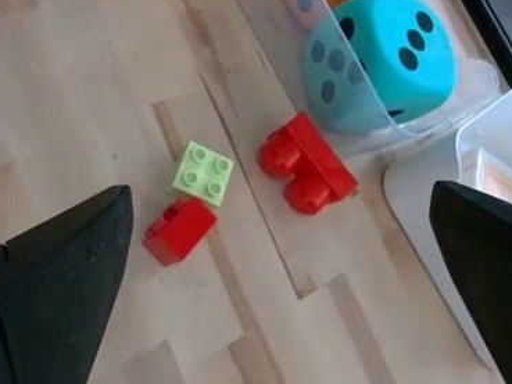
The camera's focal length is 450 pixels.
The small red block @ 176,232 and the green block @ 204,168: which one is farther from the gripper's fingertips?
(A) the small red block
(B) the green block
B
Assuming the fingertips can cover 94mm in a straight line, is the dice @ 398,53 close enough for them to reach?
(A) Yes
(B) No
B
